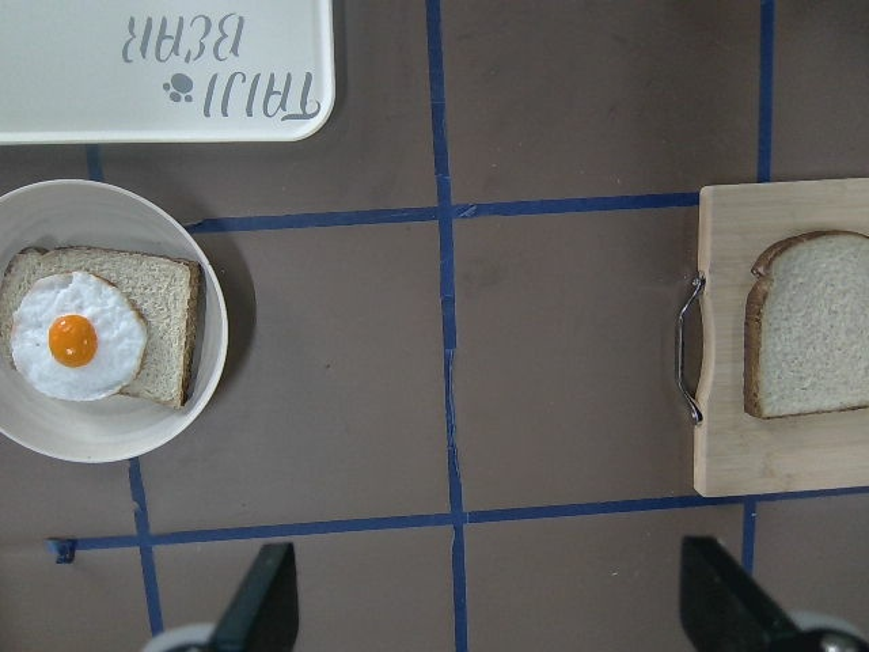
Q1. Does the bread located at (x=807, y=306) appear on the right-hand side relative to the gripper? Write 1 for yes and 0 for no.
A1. 1

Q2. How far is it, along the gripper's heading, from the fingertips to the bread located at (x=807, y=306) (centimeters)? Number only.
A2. 30.1

